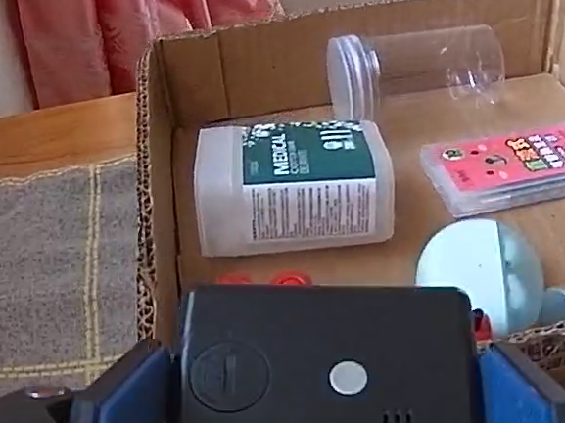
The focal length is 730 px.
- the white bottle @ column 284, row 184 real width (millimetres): 82
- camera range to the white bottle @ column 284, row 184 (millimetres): 297
